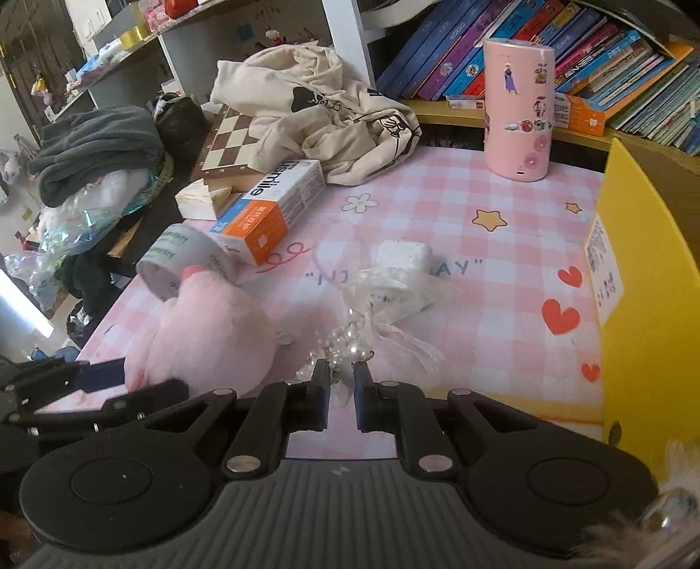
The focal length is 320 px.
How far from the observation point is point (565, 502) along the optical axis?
37 mm

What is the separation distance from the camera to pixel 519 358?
0.658ft

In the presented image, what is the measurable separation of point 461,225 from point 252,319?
0.218 m

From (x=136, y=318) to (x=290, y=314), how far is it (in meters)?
0.192

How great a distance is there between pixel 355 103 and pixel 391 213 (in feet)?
0.535

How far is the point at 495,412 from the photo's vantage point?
0.073 metres

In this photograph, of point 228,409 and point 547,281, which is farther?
point 547,281

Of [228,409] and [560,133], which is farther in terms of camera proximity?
[560,133]

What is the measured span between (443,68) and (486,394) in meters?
0.455

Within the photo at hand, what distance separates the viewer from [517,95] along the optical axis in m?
0.255

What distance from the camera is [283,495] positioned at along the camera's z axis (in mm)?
47

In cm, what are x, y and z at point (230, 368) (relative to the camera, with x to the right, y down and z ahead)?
(-6.5, 4.7, 18.7)

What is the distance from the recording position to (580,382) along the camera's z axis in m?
0.174

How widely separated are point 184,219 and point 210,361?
0.329m

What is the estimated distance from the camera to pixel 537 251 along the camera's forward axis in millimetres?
258

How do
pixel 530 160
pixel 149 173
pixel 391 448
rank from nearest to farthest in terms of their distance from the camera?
pixel 391 448
pixel 530 160
pixel 149 173

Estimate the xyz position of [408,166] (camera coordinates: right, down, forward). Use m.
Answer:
(0.091, -0.160, 0.392)

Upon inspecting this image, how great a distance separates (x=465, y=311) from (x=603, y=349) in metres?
0.117

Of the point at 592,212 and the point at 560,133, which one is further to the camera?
the point at 560,133

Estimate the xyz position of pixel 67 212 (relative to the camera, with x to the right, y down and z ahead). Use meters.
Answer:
(-0.387, -0.111, 0.338)

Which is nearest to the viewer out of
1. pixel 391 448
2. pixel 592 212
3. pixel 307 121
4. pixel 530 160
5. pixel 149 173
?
pixel 391 448

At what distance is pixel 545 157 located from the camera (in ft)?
0.996

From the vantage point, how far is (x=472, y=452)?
0.063m
